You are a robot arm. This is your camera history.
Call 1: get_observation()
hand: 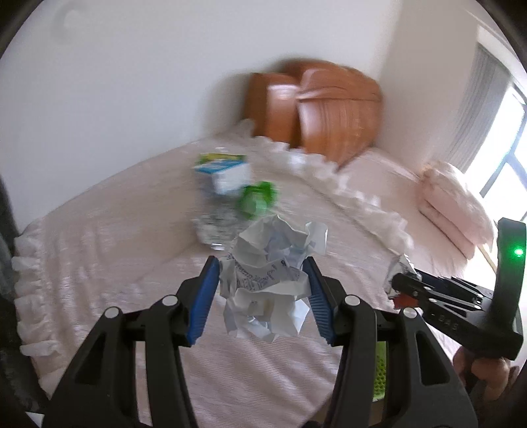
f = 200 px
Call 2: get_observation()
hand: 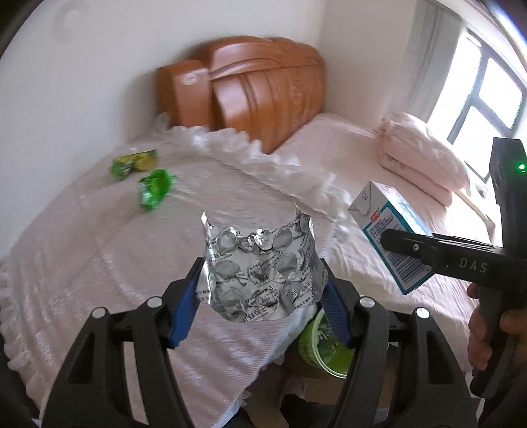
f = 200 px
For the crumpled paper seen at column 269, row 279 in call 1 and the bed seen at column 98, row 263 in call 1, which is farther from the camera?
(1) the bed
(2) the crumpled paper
(1) the bed
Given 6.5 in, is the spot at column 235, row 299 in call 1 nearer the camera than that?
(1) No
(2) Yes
(2) Yes
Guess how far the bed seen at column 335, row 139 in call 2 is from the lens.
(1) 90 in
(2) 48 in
(2) 48 in
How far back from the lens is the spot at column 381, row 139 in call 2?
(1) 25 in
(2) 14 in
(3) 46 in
(3) 46 in
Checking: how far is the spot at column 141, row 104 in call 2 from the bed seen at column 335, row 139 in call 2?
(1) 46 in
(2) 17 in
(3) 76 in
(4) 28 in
(1) 46 in
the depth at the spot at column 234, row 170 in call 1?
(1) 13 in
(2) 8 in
(1) 13 in
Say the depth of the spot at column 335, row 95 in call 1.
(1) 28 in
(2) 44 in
(1) 28 in
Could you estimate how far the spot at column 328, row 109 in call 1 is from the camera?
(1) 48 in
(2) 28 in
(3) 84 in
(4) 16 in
(2) 28 in
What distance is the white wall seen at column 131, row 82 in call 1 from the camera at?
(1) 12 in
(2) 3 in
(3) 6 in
(1) 12 in
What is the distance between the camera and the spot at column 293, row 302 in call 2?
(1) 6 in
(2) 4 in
(2) 4 in
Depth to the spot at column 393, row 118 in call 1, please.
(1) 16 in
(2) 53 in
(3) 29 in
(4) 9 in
(2) 53 in
